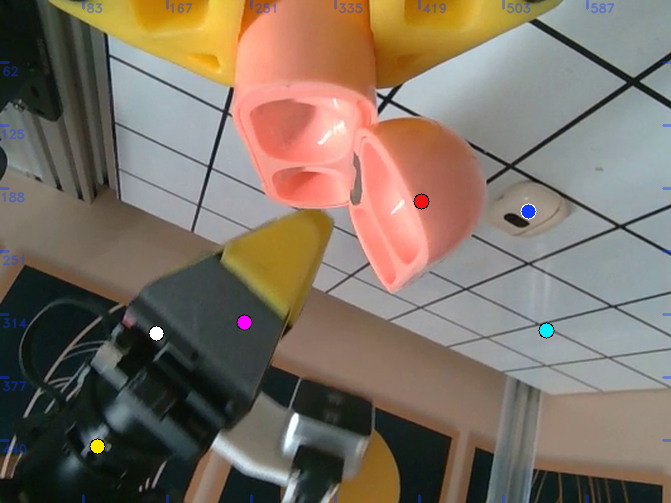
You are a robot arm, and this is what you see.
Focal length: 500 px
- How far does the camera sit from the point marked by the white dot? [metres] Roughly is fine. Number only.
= 0.19
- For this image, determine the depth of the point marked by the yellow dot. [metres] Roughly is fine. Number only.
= 0.23
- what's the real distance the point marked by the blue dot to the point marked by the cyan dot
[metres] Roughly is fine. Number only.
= 0.28
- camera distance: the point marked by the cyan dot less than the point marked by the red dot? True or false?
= false
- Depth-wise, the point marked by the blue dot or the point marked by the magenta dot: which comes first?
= point marked by the magenta dot
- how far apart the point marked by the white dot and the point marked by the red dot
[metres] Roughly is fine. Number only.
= 0.15
